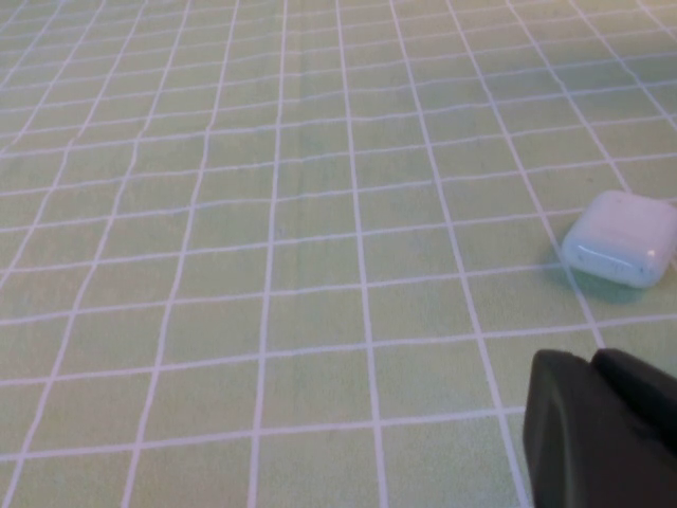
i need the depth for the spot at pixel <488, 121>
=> I'd estimate 41.0 cm.
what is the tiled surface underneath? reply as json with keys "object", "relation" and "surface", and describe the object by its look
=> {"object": "small white rounded case", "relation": "on", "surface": "tiled surface"}
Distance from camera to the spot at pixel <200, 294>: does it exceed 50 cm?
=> nope
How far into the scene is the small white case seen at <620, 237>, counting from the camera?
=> It's roughly 28.7 cm from the lens.
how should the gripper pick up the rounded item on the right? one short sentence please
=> grip it gently by its opposite sides, since its surface looks smooth and could slip.
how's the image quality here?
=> a bit soft and grainy
